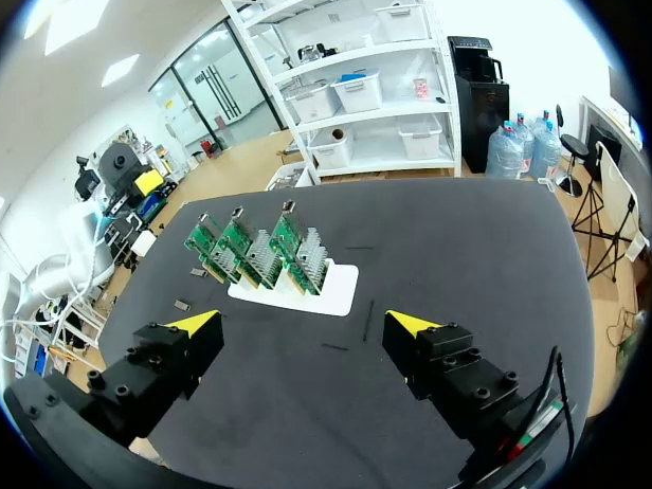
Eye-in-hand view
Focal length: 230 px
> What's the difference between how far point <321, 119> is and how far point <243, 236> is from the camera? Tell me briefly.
Around 3.5 feet deeper.
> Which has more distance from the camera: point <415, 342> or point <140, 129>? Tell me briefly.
point <140, 129>
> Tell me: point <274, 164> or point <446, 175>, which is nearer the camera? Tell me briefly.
Point <446, 175> is nearer.
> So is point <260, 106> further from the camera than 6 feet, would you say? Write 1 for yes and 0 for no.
1
